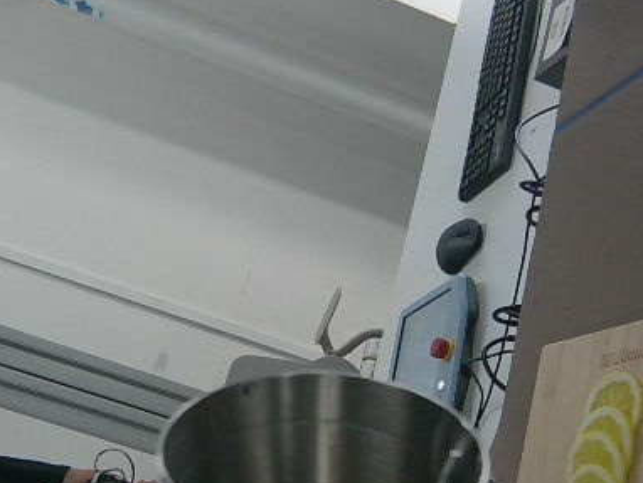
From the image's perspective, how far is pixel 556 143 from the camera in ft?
2.720

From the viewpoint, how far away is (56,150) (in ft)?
8.765

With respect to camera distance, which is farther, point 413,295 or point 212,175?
point 212,175

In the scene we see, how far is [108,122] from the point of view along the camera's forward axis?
2.753 meters

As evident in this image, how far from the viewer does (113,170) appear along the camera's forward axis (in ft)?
8.887

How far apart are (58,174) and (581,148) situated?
2.207 metres

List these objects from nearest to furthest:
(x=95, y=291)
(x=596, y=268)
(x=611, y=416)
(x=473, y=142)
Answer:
(x=611, y=416) < (x=596, y=268) < (x=473, y=142) < (x=95, y=291)

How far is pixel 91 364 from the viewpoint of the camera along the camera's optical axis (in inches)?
23.58

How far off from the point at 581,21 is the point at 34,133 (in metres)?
2.195

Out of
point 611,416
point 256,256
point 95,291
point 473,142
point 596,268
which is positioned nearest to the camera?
point 611,416

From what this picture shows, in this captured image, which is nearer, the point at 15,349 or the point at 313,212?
the point at 15,349

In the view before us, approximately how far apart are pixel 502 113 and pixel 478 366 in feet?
1.385

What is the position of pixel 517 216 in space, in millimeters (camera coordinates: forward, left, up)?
(1098, -265, 34)

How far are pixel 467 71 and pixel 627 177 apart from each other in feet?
2.957

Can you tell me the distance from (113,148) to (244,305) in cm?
72.2

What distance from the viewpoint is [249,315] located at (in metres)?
2.703

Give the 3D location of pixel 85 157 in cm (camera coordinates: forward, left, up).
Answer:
(269.4, 82.5, 29.5)

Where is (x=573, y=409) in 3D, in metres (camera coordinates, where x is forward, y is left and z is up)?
(0.603, -0.189, -0.127)

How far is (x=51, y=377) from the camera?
0.585 meters

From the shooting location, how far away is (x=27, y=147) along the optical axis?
104.12 inches

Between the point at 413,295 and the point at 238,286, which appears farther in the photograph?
the point at 238,286

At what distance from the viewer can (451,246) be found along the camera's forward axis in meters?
1.225

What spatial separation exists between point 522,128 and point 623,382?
698 mm
